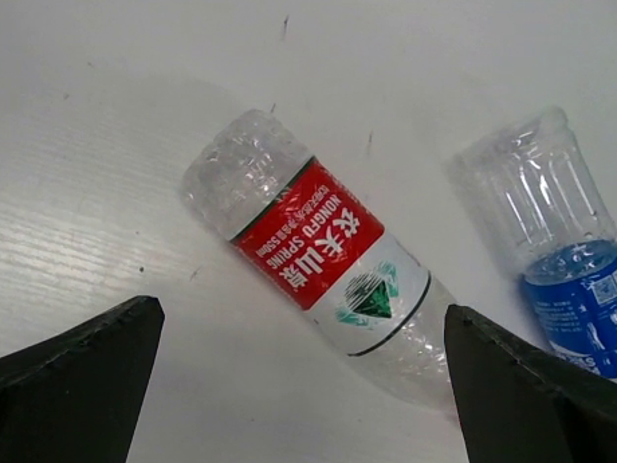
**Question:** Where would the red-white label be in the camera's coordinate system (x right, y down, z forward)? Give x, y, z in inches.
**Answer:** [-0.1, -0.4, 9.7]

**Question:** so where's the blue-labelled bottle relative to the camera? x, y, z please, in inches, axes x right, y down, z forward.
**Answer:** [5.0, -1.6, 12.6]

